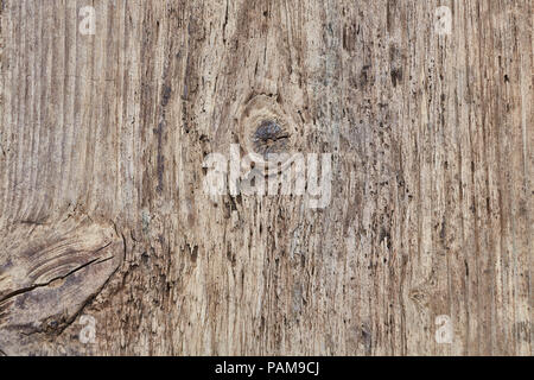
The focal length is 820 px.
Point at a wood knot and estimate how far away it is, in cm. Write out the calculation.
Location: (268, 132)
Opposite edges: (259, 95), (277, 164)
Size in the image = √((277 − 259)² + (164 − 95)²) = 71 px
Actual size ≈ 2.7 cm
Distance = focal length × actual size / size in the image = 820 × 2.7 / 71 = 31.2 cm
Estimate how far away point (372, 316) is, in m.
0.31
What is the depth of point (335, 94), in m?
0.31
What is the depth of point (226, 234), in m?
0.31
